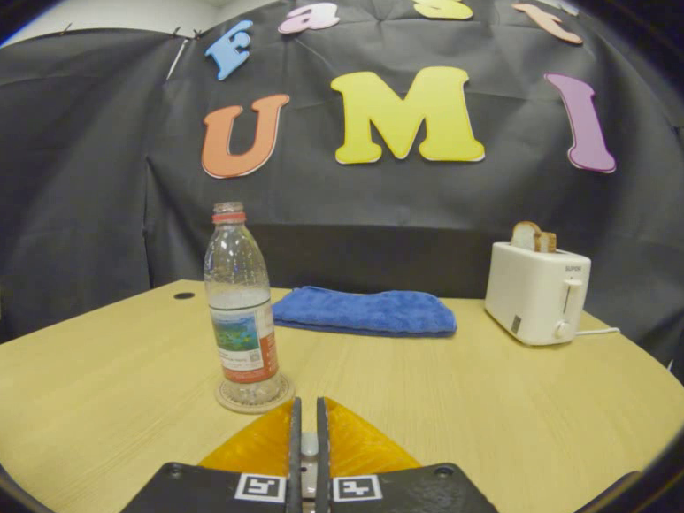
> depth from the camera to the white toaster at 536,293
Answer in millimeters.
374 mm
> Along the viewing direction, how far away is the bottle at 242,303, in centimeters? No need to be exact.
23 cm
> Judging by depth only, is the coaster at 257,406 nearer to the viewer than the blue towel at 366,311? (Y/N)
Y
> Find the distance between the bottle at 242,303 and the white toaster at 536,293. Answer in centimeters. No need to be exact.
42 cm
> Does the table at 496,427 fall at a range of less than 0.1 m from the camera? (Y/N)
N
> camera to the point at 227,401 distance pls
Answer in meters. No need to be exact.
0.25 m
